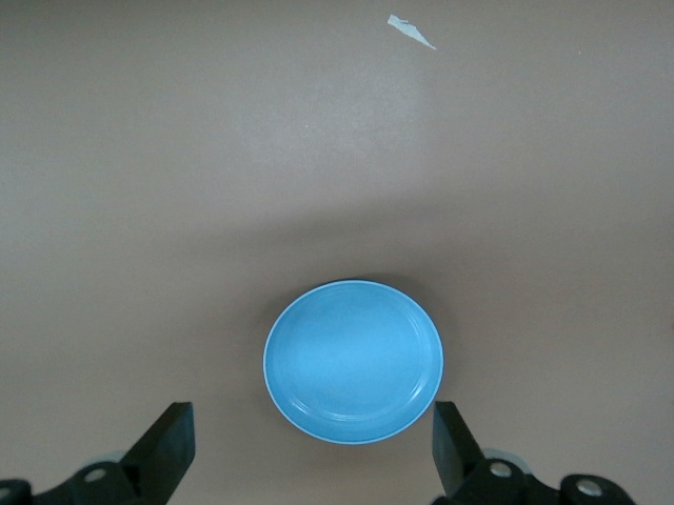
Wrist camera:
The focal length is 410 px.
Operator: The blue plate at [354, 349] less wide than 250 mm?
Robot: Yes
